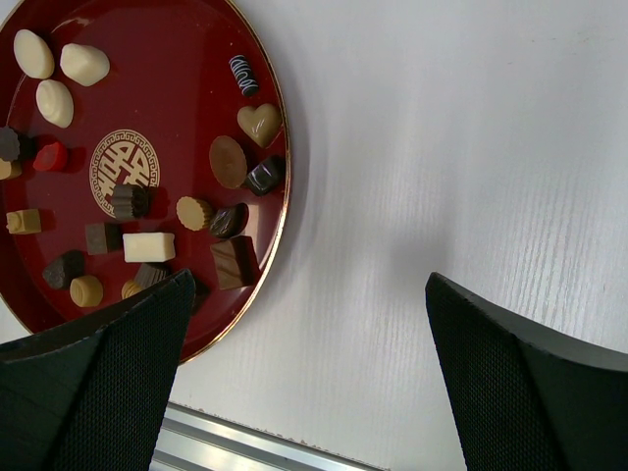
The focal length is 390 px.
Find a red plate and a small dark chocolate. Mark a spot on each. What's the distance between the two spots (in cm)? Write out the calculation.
Red plate: pixel (169, 97), depth ≈ 28.2 cm
Small dark chocolate: pixel (69, 267), depth ≈ 30.9 cm
Gap across the image ≈ 15.8 cm
Depth gap = 30.9 − 28.2 = 2.7 cm
Total distance = √(gap across the image² + depth gap²) = √(15.8² + 2.7²) = 16.0 cm
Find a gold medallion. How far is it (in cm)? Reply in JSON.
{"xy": [125, 157], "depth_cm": 29.8}
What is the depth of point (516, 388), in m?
0.08
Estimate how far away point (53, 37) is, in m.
0.31
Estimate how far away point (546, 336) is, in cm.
8.7
